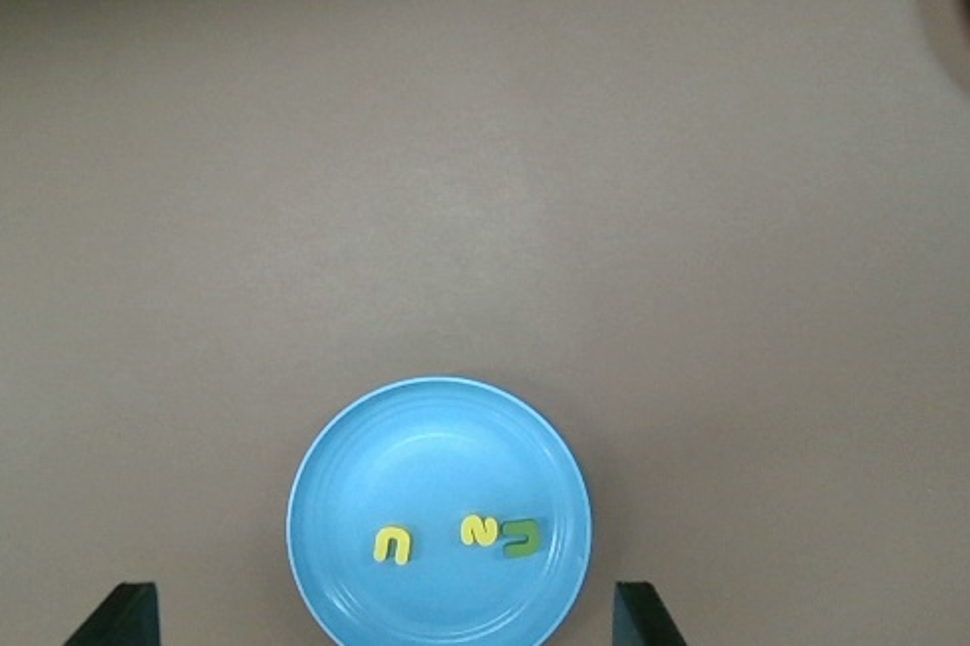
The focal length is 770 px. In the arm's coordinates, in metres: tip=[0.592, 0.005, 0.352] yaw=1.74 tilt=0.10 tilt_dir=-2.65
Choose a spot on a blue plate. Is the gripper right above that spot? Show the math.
Blue plate: pixel (434, 446)
Where the gripper would land: (441, 405)
Error right in the image ≈ -0.005 m
Error up in the image ≈ -0.028 m
Image right, in the arm's axes = (cos(yaw), sin(yaw)) = (cos(1.74), sin(1.74)) = (-0.168, 0.986)
Image up, in the arm's axes = (-sin(yaw), cos(yaw)) = (-0.986, -0.168)
Move = error right × image right + error up × image up = -0.005 × (-0.168, 0.986) + (-0.028) × (-0.986, -0.168) = (0.028, 0.000) m
Goal = tip + move = (0.592, 0.005) + (0.028, 0.000) = (0.620, 0.005) m
Distance to move = √(0.028² + 0.000²) = 0.028 m
Lined up (within 0.02 m)? 0.028 ≥ 0.02, so no
